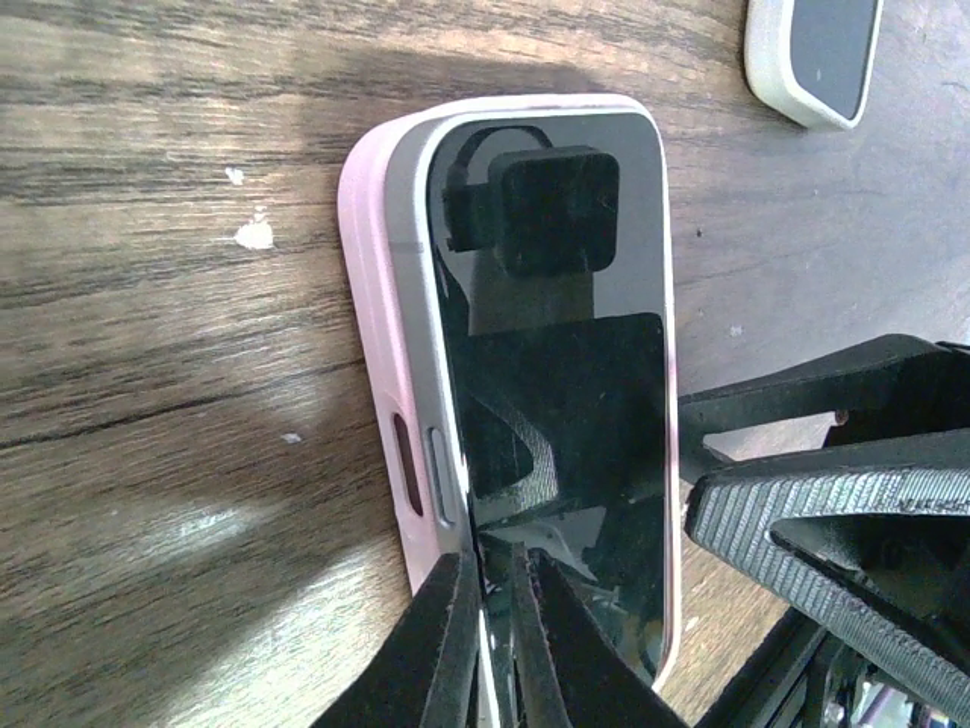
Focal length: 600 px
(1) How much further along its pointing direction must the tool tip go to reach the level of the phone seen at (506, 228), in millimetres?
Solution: 17 millimeters.
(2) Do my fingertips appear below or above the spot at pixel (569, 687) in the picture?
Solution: Above.
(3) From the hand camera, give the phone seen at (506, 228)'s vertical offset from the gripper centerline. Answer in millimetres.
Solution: Up: 53 millimeters.
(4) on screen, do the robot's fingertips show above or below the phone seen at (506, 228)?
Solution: Below.
